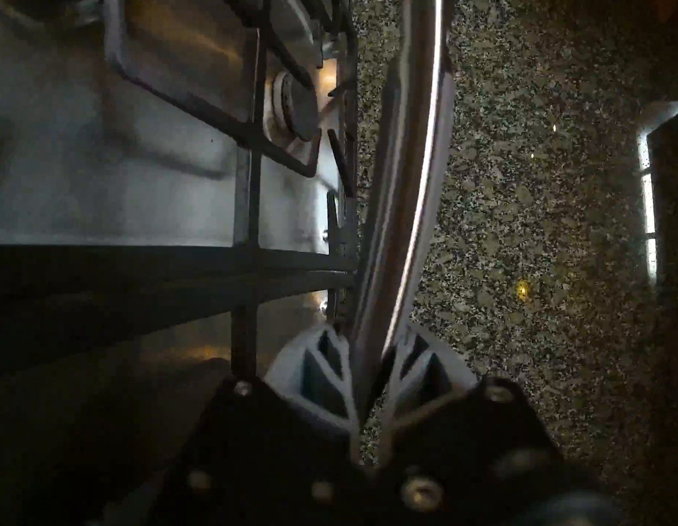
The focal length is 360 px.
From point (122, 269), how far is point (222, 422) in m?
0.08

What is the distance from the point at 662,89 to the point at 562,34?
15.7 centimetres

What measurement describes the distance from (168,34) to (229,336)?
0.504ft

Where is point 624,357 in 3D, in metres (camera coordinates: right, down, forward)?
(0.353, 0.126, 0.397)

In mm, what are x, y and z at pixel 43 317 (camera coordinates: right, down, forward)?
(-85, 17, 97)

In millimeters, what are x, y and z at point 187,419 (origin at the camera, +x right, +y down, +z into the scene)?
(-74, 76, 176)

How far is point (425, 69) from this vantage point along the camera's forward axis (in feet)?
0.27

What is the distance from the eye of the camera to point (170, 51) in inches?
5.58

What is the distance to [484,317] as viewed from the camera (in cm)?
44.9

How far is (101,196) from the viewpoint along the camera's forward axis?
15.2 cm

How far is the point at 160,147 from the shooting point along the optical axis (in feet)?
0.59

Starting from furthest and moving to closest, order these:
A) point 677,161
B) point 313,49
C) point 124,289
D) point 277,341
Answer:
point 677,161, point 313,49, point 277,341, point 124,289

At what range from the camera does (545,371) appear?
428 millimetres

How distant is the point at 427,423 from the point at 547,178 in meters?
0.45

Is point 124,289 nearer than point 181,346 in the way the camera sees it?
Yes

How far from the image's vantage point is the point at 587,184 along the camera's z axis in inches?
15.99

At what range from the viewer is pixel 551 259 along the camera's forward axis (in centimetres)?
42.3

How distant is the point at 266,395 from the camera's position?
8.2cm

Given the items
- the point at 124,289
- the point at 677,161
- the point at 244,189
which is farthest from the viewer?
the point at 677,161

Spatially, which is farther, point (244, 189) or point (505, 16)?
point (505, 16)

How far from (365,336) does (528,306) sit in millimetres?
403

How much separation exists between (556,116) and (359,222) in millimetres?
301

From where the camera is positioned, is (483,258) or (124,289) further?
(483,258)
